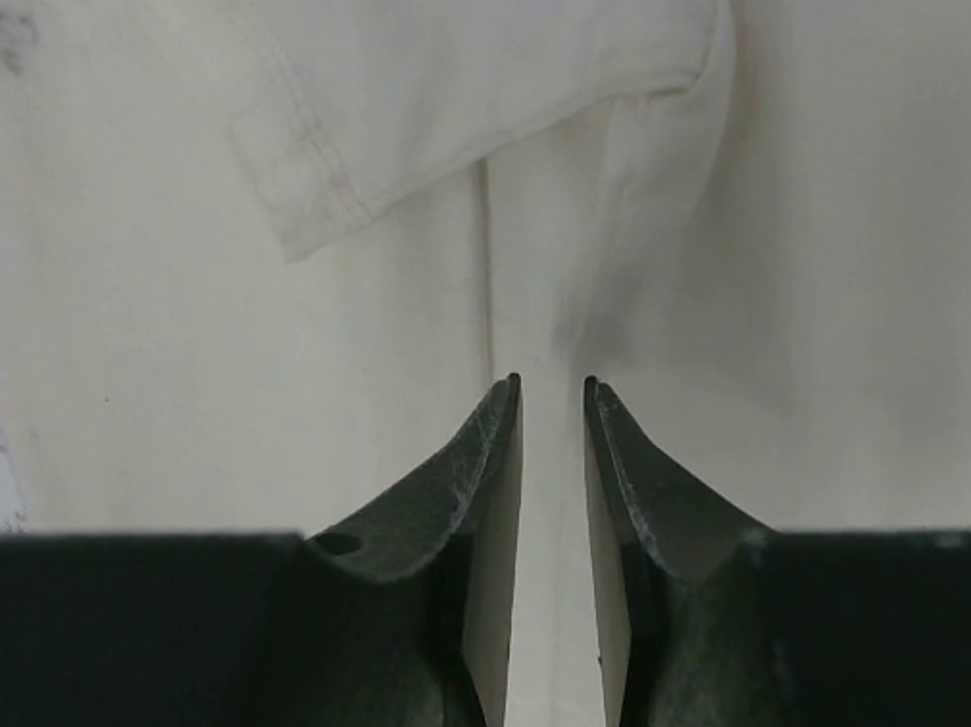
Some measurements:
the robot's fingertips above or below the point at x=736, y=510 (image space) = Above.
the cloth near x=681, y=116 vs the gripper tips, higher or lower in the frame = Higher.
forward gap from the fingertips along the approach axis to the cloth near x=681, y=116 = 3.6 centimetres.
